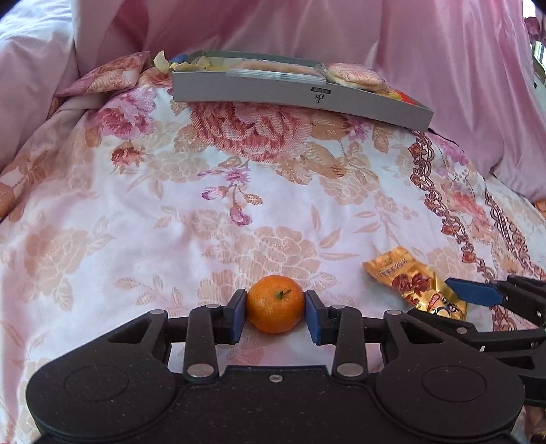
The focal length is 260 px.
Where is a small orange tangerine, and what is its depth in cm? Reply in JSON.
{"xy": [275, 304], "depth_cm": 12.9}
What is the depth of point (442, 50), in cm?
39.4
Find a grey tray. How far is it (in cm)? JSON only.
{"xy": [300, 96], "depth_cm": 24.6}
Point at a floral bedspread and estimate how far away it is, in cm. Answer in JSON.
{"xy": [171, 205], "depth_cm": 20.2}
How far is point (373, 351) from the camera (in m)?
0.136
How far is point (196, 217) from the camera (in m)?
0.197
